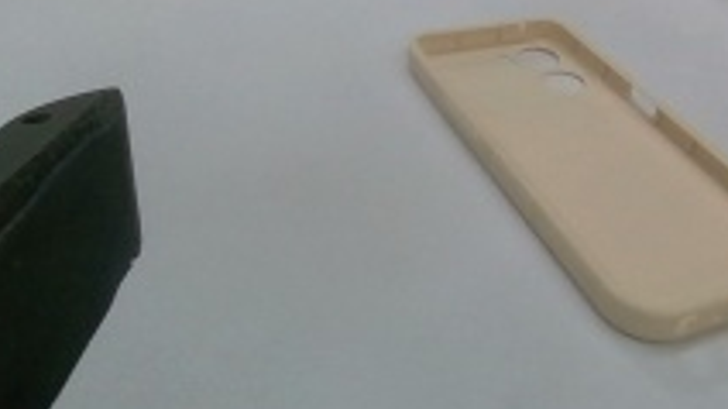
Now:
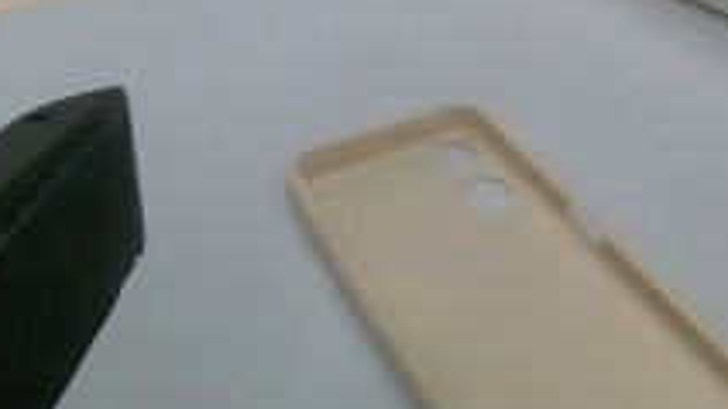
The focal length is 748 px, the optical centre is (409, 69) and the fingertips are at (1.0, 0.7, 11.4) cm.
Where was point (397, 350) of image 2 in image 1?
[502, 167]
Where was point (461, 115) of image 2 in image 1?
[547, 28]
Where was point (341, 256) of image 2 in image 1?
[450, 97]
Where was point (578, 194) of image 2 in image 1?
[639, 80]
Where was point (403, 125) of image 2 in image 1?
[500, 28]
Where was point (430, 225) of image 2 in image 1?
[518, 93]
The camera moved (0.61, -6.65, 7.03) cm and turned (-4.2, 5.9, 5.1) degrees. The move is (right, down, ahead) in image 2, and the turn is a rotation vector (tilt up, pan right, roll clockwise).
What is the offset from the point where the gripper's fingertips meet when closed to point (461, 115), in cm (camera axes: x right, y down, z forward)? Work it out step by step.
In image 1: (547, 28)
Lens distortion: small
Without the rotation = (547, 28) rotated by (4.2, -5.9, -5.1) degrees = (463, -35)
Disparity in y = -35 - 115 = -150 px
Pixels from centre = -35 - 69 = -104 px
Depth = (focal length * move down - pixels from centre * move ahead) / disparity = (748 * (-6.65) - (-104) * 7.03) / (-150) = (-4974.2 - (-731.12)) / (-150) = -4243.08 / (-150) = 28.3 cm
Right of the camera = (x - centre x) * depth / focal length = (461 - 409) * 28.3 / 748 = 2.0 cm
Down from the camera = (y - centre y) * depth / focal length = (115 - 69) * 28.3 / 748 = 1.7 cm
Offset = (right, down, depth) - fingertips = (2.0, 1.7, 28.3) - (1.0, 0.7, 11.4) = (1.0, 1.0, 16.9) cm
Is that point where the fingertips would close? no
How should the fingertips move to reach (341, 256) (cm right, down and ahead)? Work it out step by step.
In image 1: (450, 97)
Lens distortion: small
Without the rotation = (450, 97) rotated by (4.2, -5.9, -5.1) degrees = (373, 42)
Disparity in y = 42 - 256 = -214 px
Pixels from centre = 42 - 69 = -27 px
Depth = (focal length * move down - pixels from centre * move ahead) / disparity = (748 * (-6.65) - (-27) * 7.03) / (-214) = (-4974.2 - (-189.81)) / (-214) = -4784.39 / (-214) = 22.4 cm
Right of the camera = (x - centre x) * depth / focal length = (341 - 409) * 22.4 / 748 = -2.0 cm
Down from the camera = (y - centre y) * depth / focal length = (256 - 69) * 22.4 / 748 = 5.6 cm
Offset = (right, down, depth) - fingertips = (-2.0, 5.6, 22.4) - (1.0, 0.7, 11.4) = (-3.0, 4.9, 11.0) cm
Is that point where the fingertips would close? no
